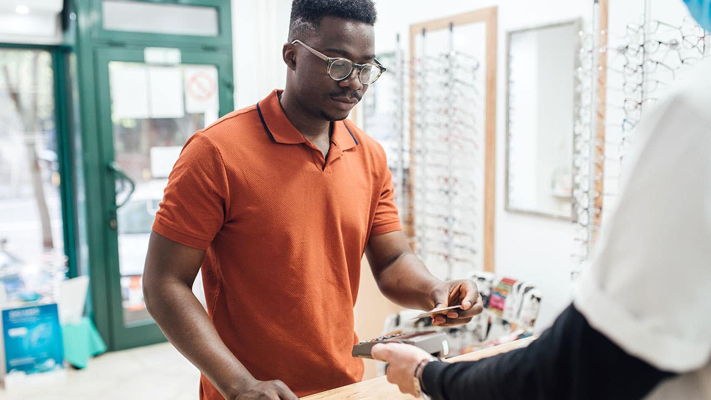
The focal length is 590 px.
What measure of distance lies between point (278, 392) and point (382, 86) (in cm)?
311

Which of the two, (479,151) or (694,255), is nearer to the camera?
(694,255)

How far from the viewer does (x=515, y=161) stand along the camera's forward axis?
3135 mm

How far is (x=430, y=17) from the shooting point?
365cm

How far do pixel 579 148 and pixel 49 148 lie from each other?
3.68 metres

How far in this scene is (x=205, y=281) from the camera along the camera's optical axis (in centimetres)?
143

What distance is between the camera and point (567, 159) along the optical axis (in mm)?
2832

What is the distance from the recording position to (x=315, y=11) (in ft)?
4.64

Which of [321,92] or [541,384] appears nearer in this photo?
[541,384]

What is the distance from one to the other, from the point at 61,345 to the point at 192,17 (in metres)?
2.48

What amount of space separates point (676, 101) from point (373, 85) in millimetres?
3434

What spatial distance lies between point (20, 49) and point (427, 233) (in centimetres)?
311

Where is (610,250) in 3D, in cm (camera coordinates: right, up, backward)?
(28, -6, -65)

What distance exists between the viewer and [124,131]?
168 inches

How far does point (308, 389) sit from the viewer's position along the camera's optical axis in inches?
56.1

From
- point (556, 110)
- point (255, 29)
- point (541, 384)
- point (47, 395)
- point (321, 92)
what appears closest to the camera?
point (541, 384)

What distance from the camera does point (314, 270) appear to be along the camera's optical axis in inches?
55.3

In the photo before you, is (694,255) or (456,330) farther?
(456,330)

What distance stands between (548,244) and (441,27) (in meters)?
1.47

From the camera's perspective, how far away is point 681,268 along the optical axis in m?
0.60

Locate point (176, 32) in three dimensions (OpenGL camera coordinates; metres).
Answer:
(-1.32, 1.23, -4.34)

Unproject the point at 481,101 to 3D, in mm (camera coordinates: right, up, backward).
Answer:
(711, 557, -3330)

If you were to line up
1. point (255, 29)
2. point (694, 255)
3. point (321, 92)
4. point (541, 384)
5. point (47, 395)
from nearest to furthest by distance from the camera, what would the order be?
point (694, 255)
point (541, 384)
point (321, 92)
point (47, 395)
point (255, 29)
